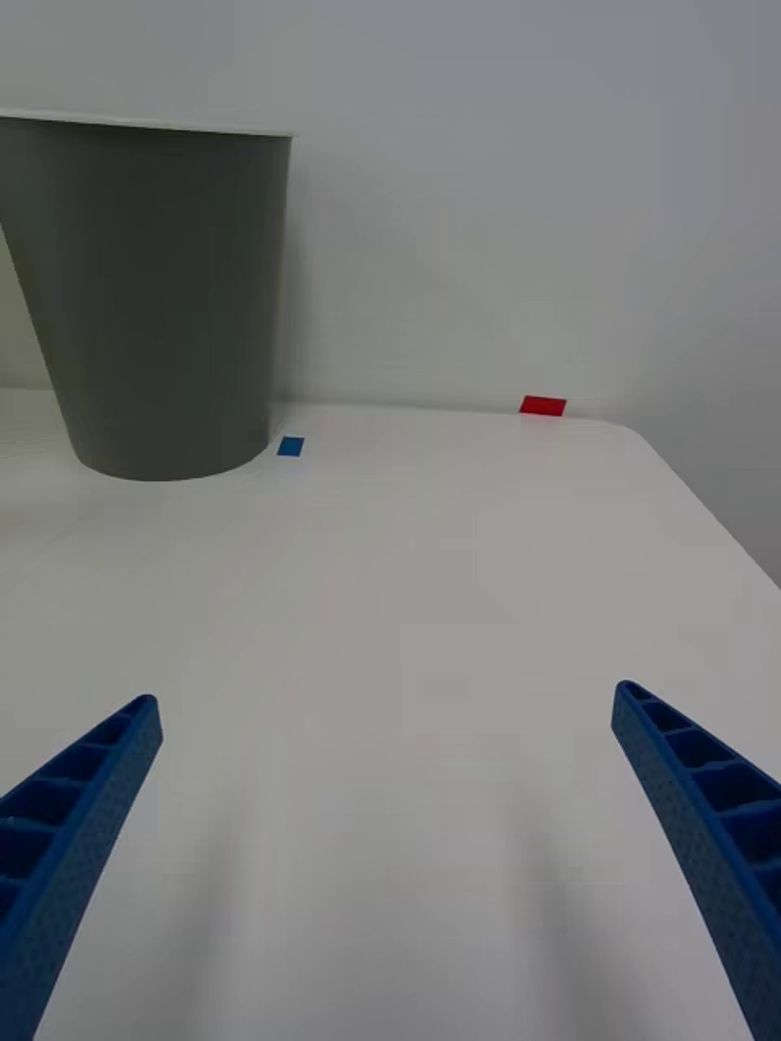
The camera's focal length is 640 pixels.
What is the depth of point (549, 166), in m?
0.527
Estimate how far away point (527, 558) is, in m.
0.417
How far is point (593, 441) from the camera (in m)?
0.596
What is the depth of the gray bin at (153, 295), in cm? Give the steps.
Actual span ≈ 23.0 cm
Edges: (121, 476), (145, 127)
Span in pixels = √((145 - 121)² + (476 - 127)²) = 350 px
Distance = focal length × actual span / span in pixels = 640 × 23.0 / 350 = 42.1 cm
